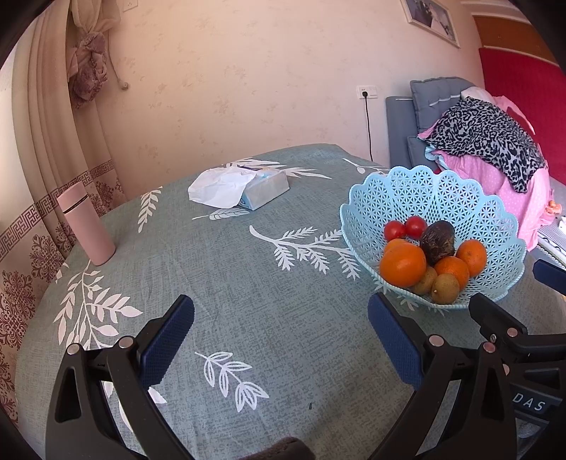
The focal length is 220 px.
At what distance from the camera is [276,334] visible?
6.89 inches

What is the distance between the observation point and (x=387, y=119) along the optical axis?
4.095 ft

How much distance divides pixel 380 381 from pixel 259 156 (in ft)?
1.74

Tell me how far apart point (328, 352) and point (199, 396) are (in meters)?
0.11

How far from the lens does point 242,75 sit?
86.9cm

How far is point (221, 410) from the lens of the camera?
0.396 ft

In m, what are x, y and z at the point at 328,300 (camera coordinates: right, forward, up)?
(0.045, 0.194, -0.063)

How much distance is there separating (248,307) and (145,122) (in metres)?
1.06

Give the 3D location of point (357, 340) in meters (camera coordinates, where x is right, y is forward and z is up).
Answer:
(0.063, 0.154, -0.087)

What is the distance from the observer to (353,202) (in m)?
0.24

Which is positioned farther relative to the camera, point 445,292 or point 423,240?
point 423,240

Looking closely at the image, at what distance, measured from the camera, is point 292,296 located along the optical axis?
20.7cm

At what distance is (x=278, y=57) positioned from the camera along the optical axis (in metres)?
0.87

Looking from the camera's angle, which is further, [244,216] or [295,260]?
[244,216]

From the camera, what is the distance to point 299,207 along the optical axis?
33.7cm

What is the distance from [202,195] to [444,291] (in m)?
0.36

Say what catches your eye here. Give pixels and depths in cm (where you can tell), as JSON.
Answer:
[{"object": "pink bottle", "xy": [87, 223]}, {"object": "tissue box", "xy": [264, 187], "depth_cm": 35.4}, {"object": "light blue lattice basket", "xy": [425, 197], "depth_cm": 24.6}]

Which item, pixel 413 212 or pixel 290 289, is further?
pixel 413 212
